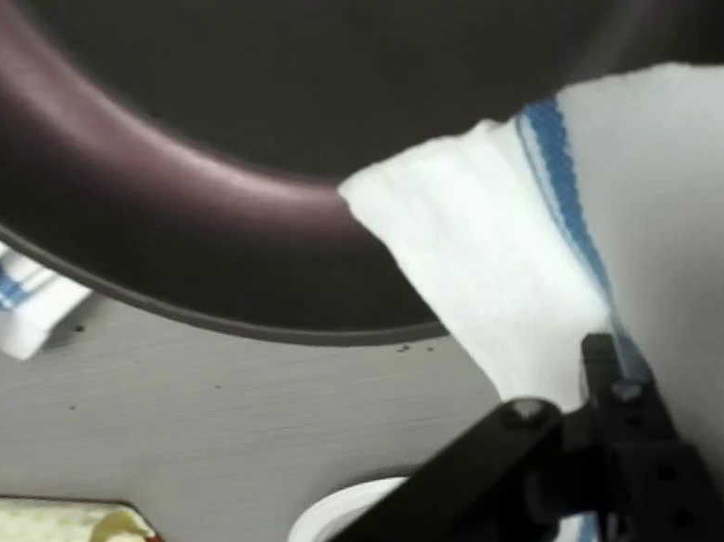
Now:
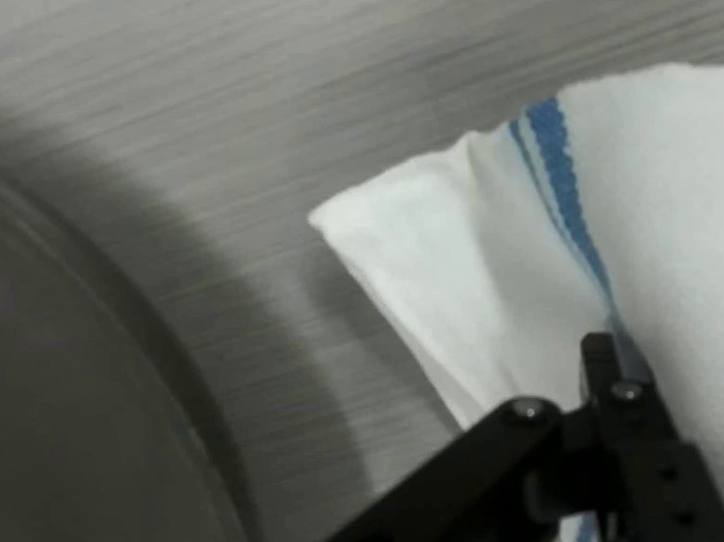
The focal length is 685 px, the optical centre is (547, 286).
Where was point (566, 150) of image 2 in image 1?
moved
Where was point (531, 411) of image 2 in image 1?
on the gripper
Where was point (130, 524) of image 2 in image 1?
out of view
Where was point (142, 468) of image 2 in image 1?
out of view
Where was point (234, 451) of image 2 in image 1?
out of view
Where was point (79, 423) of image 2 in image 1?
out of view
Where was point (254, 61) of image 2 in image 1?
out of view
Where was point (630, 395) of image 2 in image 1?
on the gripper
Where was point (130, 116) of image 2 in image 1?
out of view
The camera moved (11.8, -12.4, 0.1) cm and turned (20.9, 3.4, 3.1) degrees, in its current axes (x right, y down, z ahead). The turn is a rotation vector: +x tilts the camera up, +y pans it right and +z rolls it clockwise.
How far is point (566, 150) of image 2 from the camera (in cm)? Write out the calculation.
In image 1: it moved, so can't triangulate
Depth ≈ 14.6 cm
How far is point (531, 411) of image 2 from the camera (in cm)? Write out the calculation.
In image 1: it moves with the camera, so can't triangulate
Depth ≈ 11.8 cm
